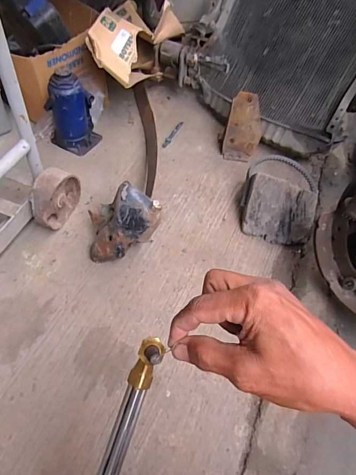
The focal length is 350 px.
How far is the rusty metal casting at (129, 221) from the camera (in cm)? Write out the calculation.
Edges: (123, 181), (123, 257)
Physical size ≈ 17.3 cm
Size in pixels = 257 − 181 = 76 px
Distance from the camera = focal length × physical size / size in pixels = 350 × 17.3 / 76 = 79.7 cm
